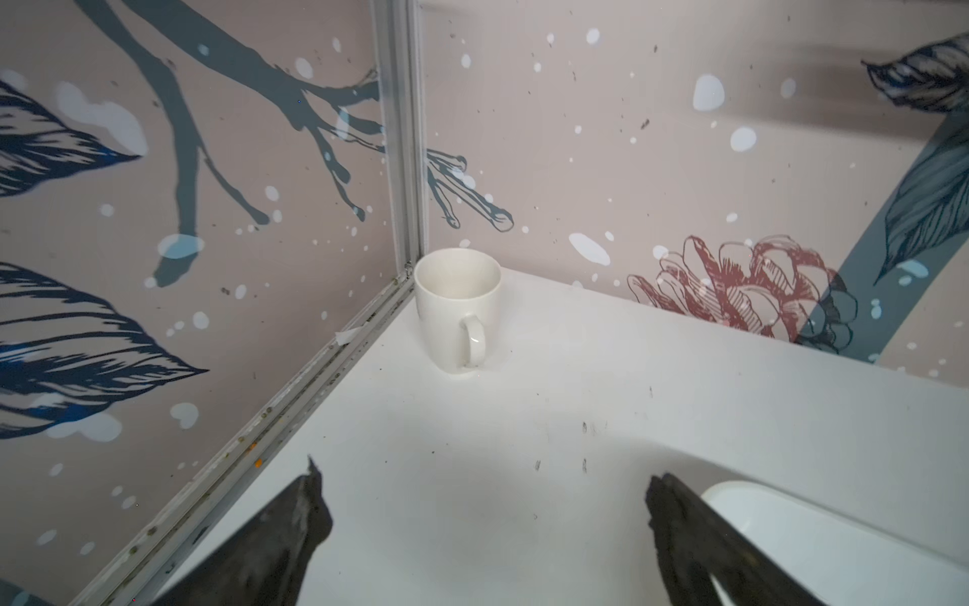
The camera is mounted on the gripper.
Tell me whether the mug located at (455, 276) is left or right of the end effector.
left
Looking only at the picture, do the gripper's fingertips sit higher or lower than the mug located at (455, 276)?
lower
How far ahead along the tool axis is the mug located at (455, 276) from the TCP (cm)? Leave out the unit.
25.6
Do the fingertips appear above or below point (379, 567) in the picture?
above
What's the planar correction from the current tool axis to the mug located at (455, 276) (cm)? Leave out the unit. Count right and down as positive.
[-2.6, 5.2]
